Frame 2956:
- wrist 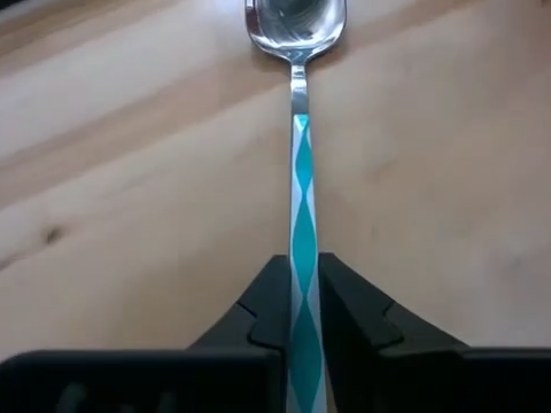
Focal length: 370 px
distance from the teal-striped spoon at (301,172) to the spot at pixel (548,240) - 6.7 cm.
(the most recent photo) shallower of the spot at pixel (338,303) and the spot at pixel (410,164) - The spot at pixel (338,303).
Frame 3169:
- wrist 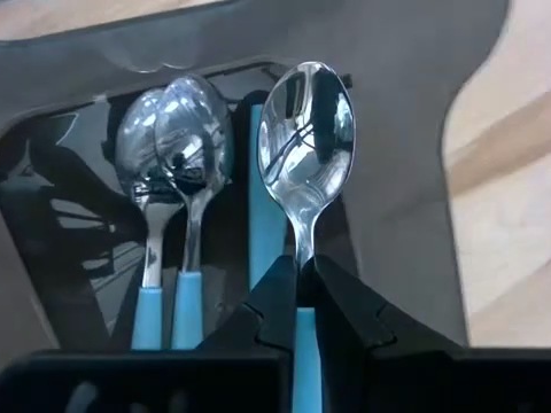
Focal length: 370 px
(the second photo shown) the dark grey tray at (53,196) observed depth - 13.0 cm.
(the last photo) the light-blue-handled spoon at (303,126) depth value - 10.3 cm.
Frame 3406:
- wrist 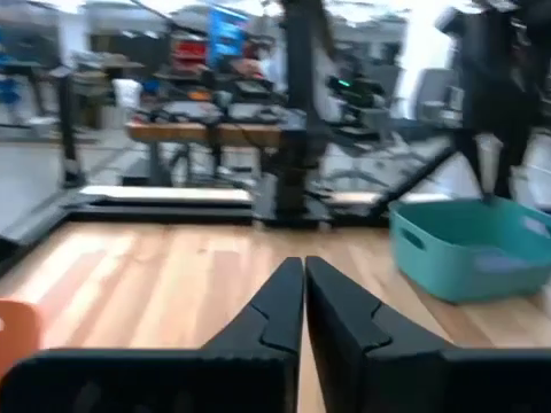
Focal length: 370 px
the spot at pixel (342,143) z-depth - 329.0 cm.
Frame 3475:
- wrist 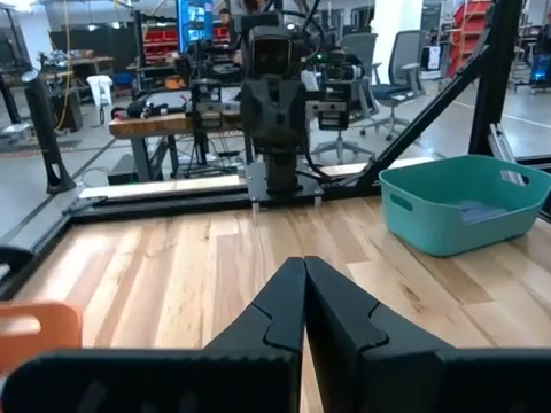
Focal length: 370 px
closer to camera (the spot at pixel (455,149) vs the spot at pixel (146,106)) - The spot at pixel (146,106).
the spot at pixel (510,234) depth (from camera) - 48.9 cm.
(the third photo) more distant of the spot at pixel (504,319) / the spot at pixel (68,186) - The spot at pixel (68,186).
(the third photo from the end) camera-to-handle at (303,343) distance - 9.9 cm.
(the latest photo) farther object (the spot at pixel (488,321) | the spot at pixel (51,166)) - The spot at pixel (51,166).
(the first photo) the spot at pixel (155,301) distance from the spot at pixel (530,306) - 9.7 cm.
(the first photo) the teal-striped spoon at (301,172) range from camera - 10.6 cm.
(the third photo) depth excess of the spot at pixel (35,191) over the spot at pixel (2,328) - 292.4 cm.
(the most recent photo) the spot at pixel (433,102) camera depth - 63.6 cm.
